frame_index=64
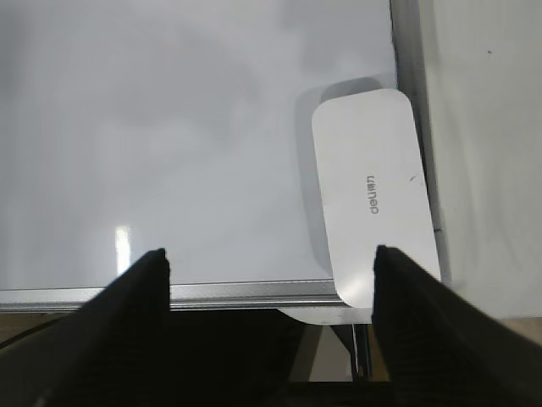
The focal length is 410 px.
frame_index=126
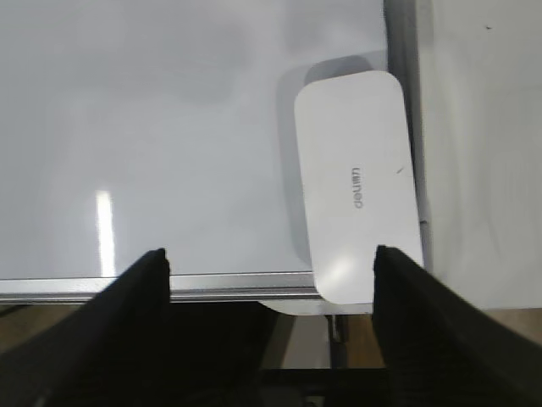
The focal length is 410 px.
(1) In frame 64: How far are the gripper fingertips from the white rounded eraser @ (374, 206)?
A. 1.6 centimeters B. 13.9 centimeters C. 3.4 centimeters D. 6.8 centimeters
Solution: B. 13.9 centimeters
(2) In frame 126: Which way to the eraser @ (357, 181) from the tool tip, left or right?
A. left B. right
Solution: B. right
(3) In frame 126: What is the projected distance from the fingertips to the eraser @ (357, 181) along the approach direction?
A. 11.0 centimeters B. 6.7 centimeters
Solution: A. 11.0 centimeters
